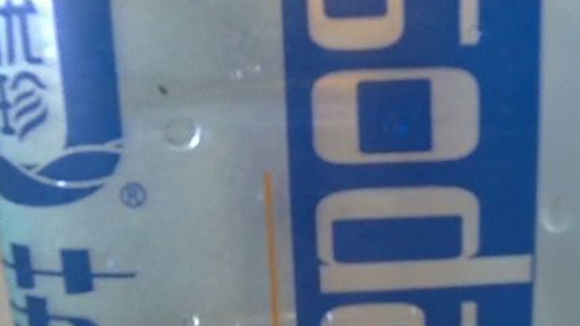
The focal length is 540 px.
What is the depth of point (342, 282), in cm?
4.6
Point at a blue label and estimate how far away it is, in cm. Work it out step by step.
Location: (411, 6)
Edges: (291, 204), (534, 202)
Size in pixels = sqrt((534 - 291)^2 + (204 - 202)^2) = 243 px
True size ≈ 2.2 cm
Distance = focal length * true size / size in pixels = 540 * 2.2 / 243 = 4.9 cm
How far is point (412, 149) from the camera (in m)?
0.046
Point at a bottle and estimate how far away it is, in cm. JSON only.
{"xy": [306, 102], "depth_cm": 4.4}
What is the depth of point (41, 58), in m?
0.043
